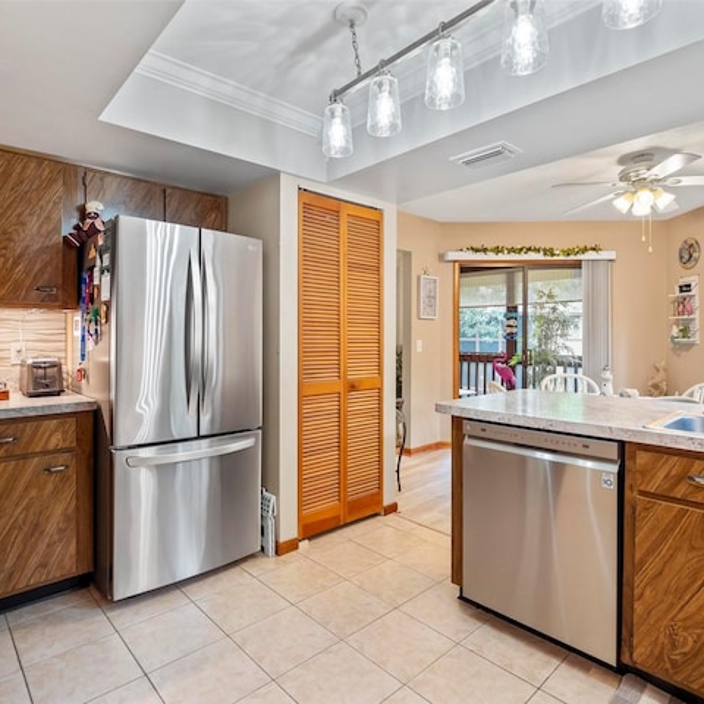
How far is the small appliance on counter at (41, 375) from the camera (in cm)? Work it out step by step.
Edge pixels: (19, 377), (63, 377)
Physical size ≈ 24.1 cm
Apparent size = 63 − 19 = 44 px
Focal length ≈ 470 px
Depth = focal length × physical size / apparent size = 470 × 24.1 / 44 = 257.4 cm
